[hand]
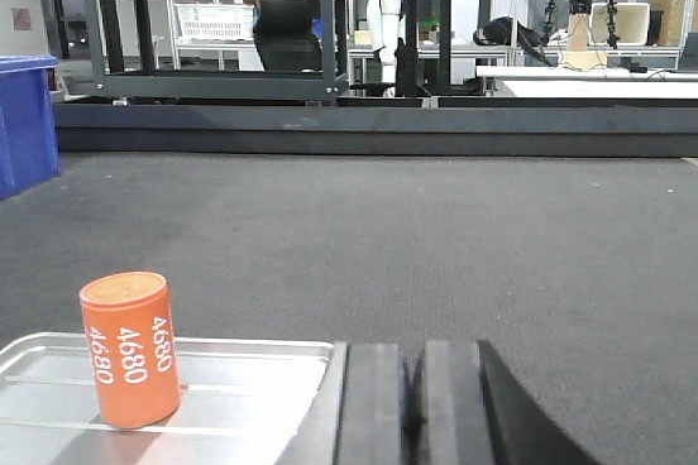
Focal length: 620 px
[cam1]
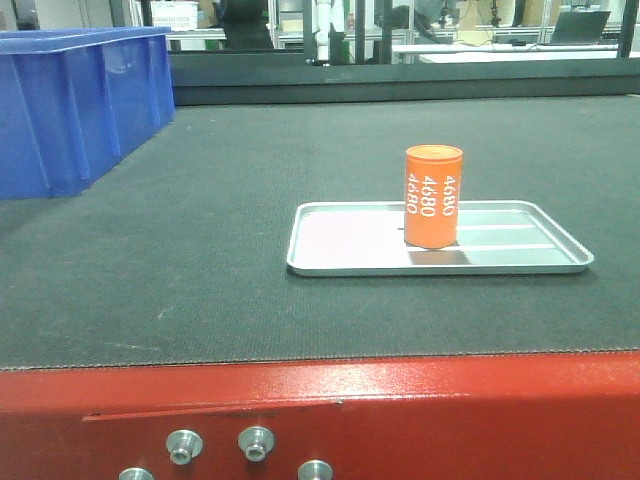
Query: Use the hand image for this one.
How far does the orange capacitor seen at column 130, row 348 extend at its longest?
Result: The longest measurement of the orange capacitor seen at column 130, row 348 is around 3.6 inches.
